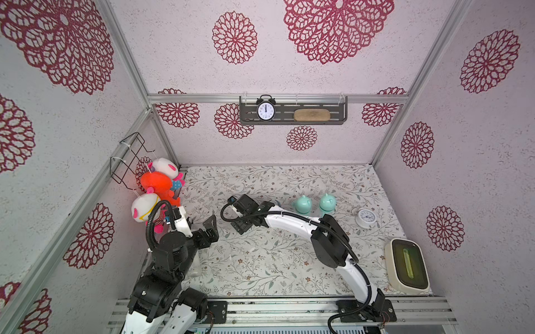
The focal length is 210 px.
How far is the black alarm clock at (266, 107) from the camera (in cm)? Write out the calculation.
Edge pixels: (266, 93), (266, 121)
Physical size ≈ 12.9 cm
Apparent size = 121 - 93 = 28 px
Depth = focal length × physical size / apparent size = 210 × 12.9 / 28 = 96.8 cm
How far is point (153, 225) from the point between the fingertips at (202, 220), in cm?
16.4
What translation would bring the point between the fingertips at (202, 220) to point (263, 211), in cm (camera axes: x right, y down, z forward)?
19.9, -3.1, 0.8
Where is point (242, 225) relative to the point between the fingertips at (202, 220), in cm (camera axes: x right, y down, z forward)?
11.3, 4.8, 16.2
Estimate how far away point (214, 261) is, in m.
0.882
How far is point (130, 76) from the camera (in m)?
0.848
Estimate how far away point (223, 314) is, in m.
0.748
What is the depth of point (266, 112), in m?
0.911
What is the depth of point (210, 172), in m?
1.216
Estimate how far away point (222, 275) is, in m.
0.845
